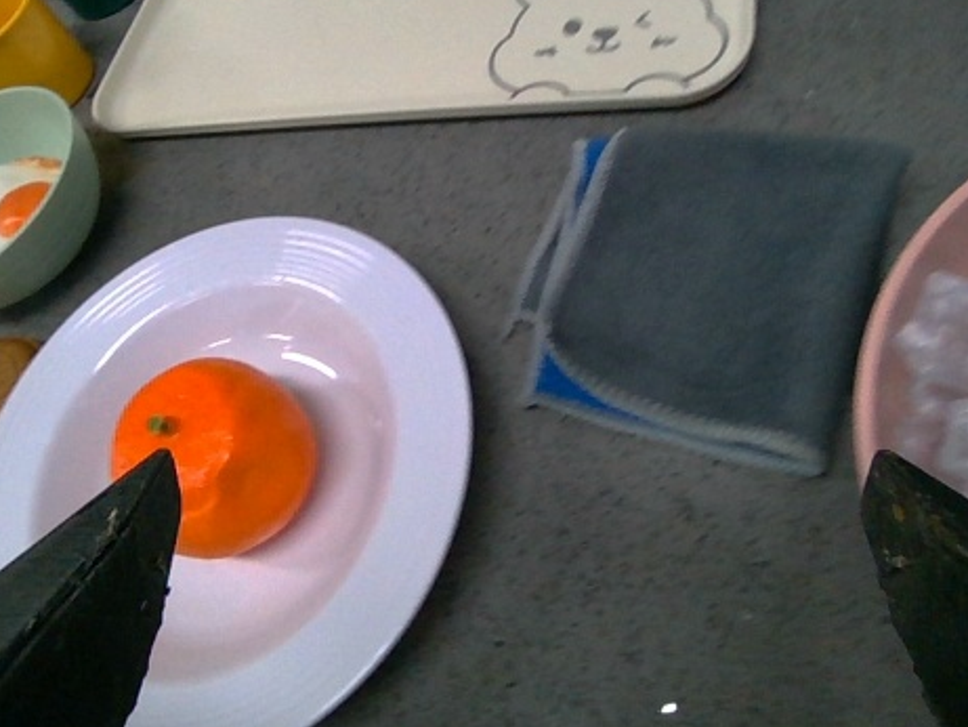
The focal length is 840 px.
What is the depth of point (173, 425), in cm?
30.0
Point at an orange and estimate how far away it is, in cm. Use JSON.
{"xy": [236, 431], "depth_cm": 29.6}
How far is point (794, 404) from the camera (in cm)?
27.8
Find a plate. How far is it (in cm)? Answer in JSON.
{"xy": [274, 631], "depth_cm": 29.6}
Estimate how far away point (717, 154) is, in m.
0.337
